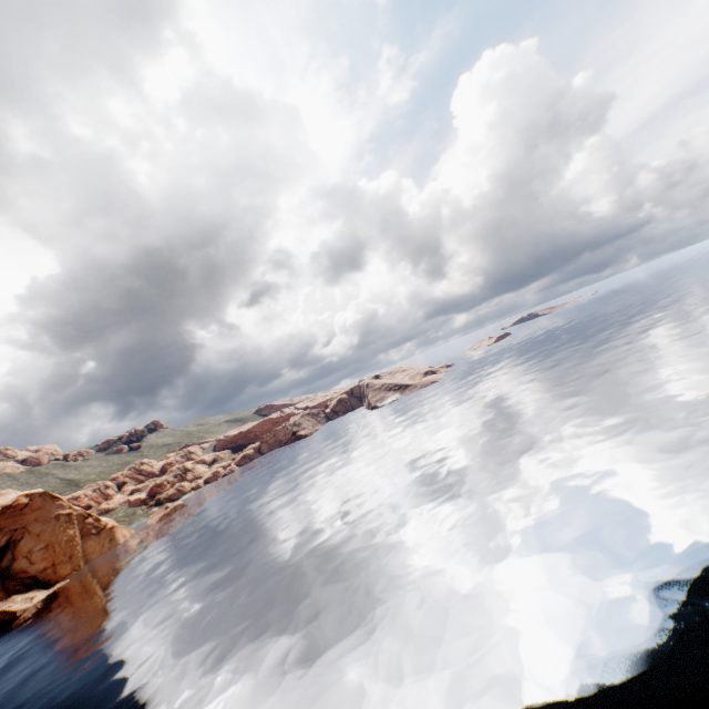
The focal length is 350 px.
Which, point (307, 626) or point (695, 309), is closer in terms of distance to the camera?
point (307, 626)

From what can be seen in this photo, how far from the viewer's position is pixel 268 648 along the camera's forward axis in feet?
86.0

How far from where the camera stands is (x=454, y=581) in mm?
25094

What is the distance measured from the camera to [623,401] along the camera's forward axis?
43719mm

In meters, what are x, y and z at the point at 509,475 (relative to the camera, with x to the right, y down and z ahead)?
(16.18, 12.70, 37.12)

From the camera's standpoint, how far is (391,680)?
19484 mm

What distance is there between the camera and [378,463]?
200ft

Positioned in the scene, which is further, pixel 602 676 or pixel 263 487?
pixel 263 487

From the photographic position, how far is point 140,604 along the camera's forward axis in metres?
44.1

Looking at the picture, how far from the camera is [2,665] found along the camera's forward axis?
43.2m

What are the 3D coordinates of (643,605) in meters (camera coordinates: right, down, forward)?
(14.50, 12.61, 17.81)

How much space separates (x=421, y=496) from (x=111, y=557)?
2856 inches

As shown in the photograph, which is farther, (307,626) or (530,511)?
(530,511)

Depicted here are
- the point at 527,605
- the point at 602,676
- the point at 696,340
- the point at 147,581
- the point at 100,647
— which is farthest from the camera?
the point at 696,340

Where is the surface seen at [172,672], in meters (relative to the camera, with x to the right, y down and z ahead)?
(-14.47, 25.28, 28.14)

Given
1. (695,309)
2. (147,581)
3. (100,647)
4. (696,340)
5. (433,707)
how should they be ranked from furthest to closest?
(695,309) > (696,340) > (147,581) > (100,647) > (433,707)

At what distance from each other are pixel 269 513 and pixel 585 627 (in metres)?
50.0

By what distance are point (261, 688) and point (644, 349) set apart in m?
72.5

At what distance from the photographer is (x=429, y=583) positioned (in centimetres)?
2597

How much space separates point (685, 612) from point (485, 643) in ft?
31.3

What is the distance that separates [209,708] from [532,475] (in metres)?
31.5

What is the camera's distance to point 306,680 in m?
21.9

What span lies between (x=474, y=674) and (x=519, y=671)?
7.23 ft
